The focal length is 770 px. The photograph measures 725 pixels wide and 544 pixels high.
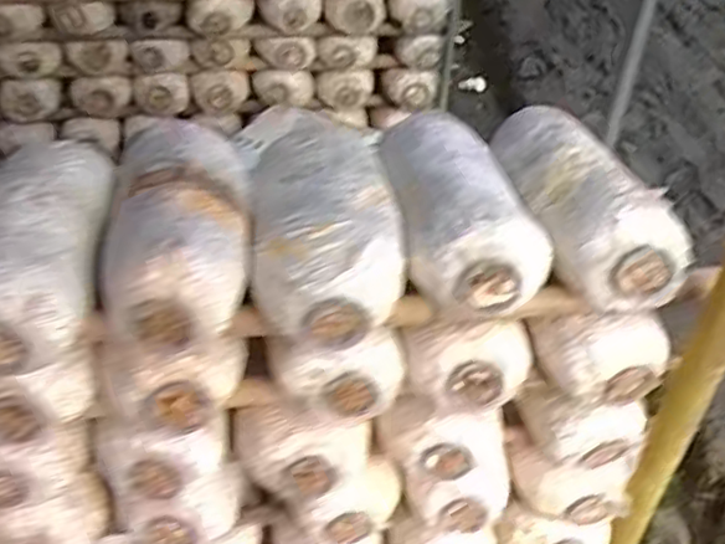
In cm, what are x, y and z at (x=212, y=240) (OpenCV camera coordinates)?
(-14.7, -3.1, 75.0)

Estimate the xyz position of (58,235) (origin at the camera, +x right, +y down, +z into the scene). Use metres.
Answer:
(-0.314, -0.038, 0.785)

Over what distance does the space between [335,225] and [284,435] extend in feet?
0.913

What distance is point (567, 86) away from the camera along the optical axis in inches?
109.91

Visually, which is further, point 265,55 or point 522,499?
point 265,55

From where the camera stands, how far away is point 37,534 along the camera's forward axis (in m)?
0.935

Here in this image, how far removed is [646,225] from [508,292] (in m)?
0.159

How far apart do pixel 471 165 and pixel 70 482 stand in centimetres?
62.2

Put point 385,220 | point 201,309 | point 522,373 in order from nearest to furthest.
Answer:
point 201,309, point 385,220, point 522,373

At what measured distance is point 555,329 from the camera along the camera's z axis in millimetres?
906

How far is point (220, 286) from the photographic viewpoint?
29.08 inches

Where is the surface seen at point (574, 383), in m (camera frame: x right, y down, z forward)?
(0.248, 0.130, 0.904)

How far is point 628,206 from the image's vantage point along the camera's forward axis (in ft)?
2.654

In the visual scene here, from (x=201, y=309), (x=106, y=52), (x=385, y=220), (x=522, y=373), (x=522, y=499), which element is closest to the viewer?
(x=201, y=309)

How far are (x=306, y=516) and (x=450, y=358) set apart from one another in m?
0.291

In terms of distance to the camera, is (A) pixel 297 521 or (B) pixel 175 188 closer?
(B) pixel 175 188

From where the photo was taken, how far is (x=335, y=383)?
33.70 inches

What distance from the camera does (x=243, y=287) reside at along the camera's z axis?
779mm

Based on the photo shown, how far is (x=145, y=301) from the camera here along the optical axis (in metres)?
0.726

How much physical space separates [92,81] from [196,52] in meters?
0.265

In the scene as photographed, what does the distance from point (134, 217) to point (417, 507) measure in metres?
0.545

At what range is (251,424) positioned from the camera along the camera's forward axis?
95.9cm
